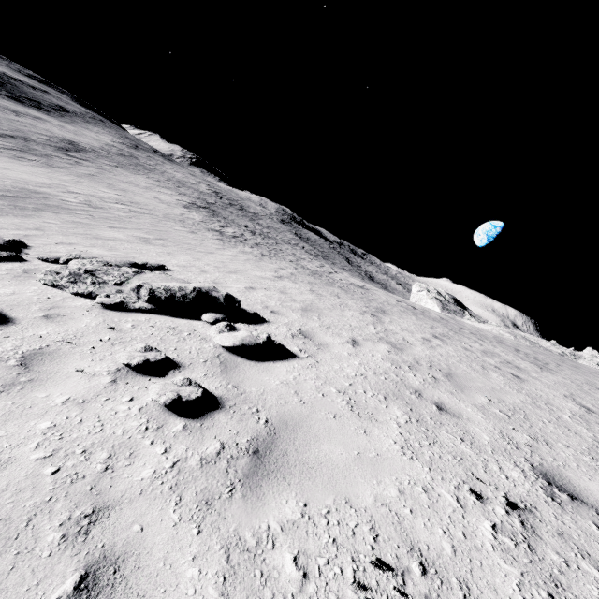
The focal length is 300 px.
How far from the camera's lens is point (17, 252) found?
7477 millimetres

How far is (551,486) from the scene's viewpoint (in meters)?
3.19

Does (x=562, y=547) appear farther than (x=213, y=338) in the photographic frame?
No

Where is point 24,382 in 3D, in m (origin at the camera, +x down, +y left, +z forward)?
(0.84, 2.77, 3.03)

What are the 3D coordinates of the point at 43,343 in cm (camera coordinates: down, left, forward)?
(56, 323, 378)

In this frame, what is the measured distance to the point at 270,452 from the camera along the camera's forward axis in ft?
9.17

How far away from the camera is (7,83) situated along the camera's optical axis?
242 ft

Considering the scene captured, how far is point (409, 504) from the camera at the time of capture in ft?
8.41

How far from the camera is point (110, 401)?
3.02 metres

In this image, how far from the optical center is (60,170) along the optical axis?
27484mm

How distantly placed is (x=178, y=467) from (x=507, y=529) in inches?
110

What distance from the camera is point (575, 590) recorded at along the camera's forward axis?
214 centimetres

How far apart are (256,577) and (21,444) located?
2.06 meters

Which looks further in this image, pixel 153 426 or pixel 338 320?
pixel 338 320

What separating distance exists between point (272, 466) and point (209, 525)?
28.3 inches

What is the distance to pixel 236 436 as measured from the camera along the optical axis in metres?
2.90

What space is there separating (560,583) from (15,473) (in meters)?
3.97

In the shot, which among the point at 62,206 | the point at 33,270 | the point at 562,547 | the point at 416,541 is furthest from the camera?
the point at 62,206

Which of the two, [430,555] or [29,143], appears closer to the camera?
[430,555]

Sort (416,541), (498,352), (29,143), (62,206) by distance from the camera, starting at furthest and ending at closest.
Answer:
1. (29,143)
2. (62,206)
3. (498,352)
4. (416,541)

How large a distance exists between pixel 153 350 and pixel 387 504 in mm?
3201

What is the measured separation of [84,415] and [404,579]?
2895 mm

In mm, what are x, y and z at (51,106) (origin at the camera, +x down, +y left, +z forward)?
(-51383, 66064, 79625)
